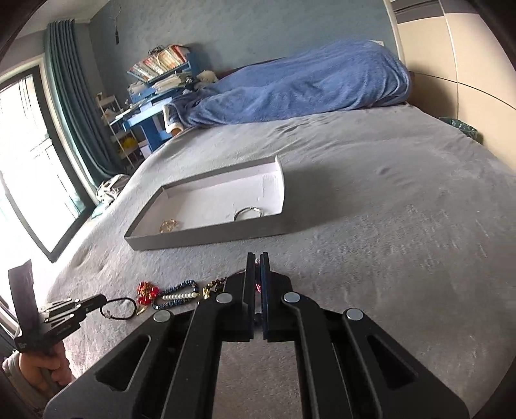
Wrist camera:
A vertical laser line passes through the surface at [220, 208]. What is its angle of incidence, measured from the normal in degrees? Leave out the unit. 1
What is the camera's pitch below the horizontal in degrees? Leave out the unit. 36
